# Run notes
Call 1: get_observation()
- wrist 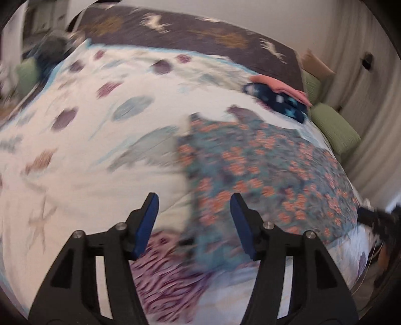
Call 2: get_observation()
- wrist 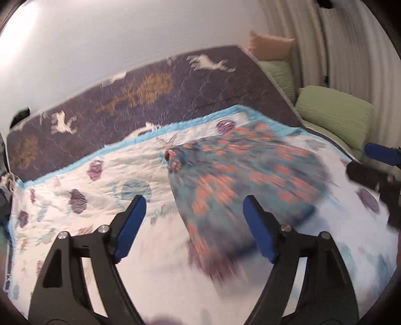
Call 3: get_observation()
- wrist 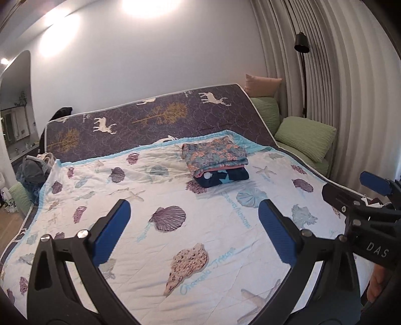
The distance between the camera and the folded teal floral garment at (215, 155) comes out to 0.551 m.
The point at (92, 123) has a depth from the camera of 1.114 m.
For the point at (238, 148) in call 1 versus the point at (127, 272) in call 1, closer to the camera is the point at (127, 272) in call 1.
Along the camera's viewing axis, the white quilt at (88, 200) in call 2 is 0.449 m out.
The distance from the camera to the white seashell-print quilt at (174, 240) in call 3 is 0.350 m.
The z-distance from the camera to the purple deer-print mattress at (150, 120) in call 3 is 1.163 m.
